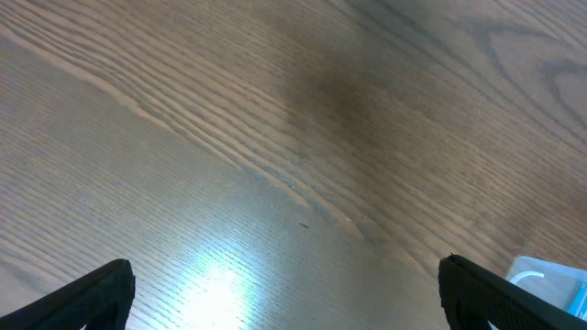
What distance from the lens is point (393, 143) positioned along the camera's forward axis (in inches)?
12.10

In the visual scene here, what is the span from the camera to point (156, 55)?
0.301 m

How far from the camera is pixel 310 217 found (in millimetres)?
300

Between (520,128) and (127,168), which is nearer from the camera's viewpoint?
(127,168)

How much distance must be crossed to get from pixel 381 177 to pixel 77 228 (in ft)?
1.004

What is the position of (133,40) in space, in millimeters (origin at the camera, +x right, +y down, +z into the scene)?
(-165, -127, 300)

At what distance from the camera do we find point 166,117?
298 mm

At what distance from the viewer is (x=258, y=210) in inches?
11.73

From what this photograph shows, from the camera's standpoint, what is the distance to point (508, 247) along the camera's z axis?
30.8cm

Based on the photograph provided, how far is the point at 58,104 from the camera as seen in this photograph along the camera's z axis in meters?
0.294

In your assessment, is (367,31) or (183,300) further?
(367,31)

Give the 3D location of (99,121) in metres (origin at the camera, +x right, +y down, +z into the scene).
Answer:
(-0.196, -0.044, 0.295)

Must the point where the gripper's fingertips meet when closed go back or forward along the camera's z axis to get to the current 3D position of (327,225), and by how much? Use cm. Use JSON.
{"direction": "forward", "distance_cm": 20.5}

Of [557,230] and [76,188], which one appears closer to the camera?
[76,188]

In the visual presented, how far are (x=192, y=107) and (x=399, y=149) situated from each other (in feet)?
0.708

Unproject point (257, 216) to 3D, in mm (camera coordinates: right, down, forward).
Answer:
(-38, 51, 298)

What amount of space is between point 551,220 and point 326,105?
26.8cm

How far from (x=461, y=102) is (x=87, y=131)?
0.385 metres

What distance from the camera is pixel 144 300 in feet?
0.947

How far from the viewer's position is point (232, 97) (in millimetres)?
302

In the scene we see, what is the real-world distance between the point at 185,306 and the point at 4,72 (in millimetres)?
293

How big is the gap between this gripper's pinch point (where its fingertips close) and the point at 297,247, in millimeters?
208

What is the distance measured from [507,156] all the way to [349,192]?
0.570 feet

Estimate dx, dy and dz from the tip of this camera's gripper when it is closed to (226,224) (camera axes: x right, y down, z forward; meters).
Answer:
(-0.068, 0.024, 0.201)

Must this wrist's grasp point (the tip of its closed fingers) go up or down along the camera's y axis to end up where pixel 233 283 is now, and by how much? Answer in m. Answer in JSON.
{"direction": "down", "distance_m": 0.083}
